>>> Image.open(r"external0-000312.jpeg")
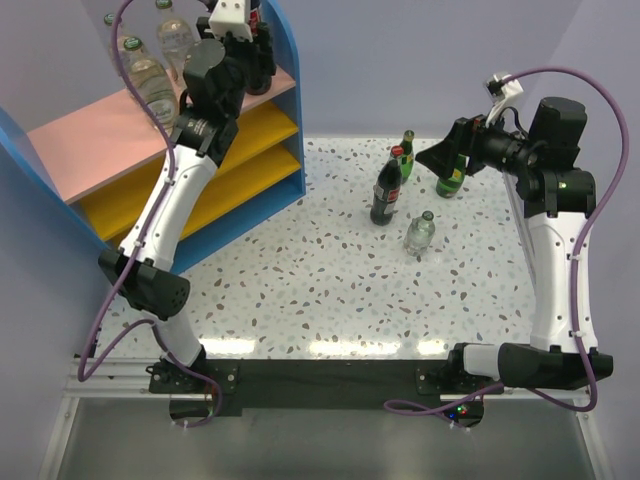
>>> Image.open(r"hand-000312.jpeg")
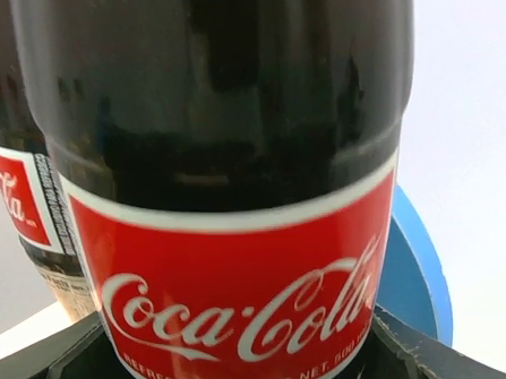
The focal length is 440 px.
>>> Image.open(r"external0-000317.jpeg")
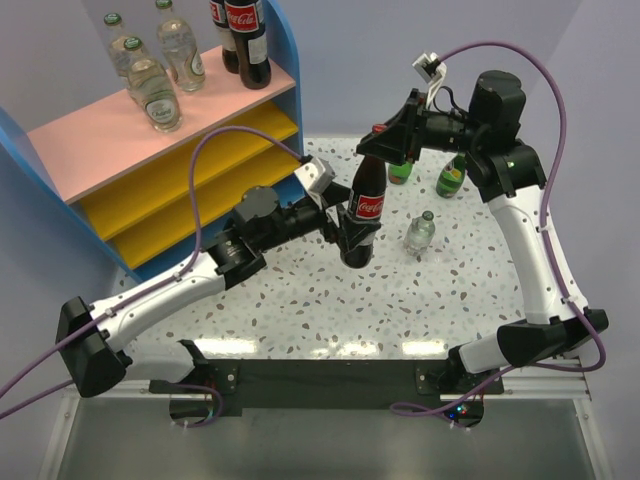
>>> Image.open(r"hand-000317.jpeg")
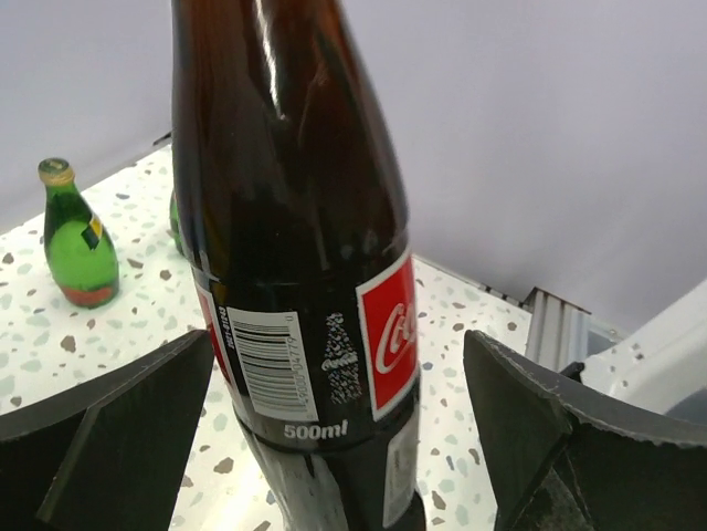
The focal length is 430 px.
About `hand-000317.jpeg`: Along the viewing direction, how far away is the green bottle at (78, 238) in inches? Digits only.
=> 17.8
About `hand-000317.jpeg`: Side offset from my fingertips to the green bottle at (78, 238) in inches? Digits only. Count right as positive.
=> -11.4
